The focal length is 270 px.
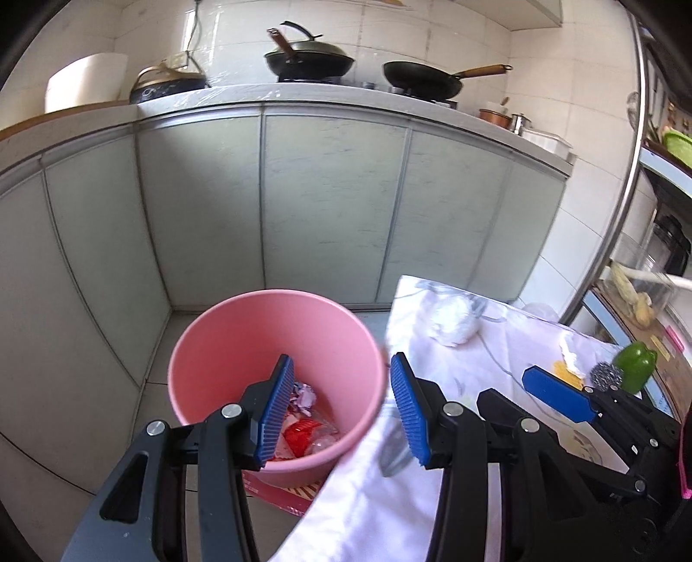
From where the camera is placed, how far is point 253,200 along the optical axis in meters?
0.678

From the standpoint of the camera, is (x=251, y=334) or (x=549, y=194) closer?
(x=251, y=334)

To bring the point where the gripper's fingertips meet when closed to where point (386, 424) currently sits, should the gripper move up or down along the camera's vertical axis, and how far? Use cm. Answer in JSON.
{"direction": "down", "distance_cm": 8.0}

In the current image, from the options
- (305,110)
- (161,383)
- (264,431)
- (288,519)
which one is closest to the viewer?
(264,431)

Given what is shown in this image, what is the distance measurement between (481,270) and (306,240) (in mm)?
703

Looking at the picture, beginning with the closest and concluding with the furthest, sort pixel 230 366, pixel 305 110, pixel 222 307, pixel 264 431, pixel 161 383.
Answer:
pixel 264 431
pixel 222 307
pixel 230 366
pixel 305 110
pixel 161 383

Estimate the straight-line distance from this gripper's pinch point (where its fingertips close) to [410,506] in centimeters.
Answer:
14.7

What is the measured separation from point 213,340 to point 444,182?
75.1 centimetres

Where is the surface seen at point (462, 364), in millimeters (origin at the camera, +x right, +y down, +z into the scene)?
(141, 83, 286)

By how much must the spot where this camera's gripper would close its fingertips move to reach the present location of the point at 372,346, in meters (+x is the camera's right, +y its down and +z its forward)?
(0.030, 0.021, 0.146)

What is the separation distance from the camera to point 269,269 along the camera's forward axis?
0.829m

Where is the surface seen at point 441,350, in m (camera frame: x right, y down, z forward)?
(0.116, 0.068, 0.300)

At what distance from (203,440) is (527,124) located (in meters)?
1.418

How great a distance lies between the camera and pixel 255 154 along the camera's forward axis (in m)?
0.598

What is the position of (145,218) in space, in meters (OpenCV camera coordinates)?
(-0.600, -0.228, 0.620)

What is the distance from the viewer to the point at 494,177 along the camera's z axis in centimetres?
72.8

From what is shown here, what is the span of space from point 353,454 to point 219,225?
713 mm

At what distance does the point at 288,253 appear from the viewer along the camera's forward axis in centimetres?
80.4

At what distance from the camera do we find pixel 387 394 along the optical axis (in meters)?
0.239

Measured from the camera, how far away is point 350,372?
0.332 metres

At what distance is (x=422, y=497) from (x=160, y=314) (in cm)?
90.6

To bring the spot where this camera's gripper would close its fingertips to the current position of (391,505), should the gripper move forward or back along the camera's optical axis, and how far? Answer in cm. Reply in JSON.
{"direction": "forward", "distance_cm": 2.5}

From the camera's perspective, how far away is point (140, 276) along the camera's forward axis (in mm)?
617

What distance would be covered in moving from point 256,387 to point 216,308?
235 millimetres

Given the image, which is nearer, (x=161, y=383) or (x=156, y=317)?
(x=161, y=383)

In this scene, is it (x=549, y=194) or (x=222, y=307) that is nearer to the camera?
(x=222, y=307)

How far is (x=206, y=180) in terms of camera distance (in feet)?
2.004
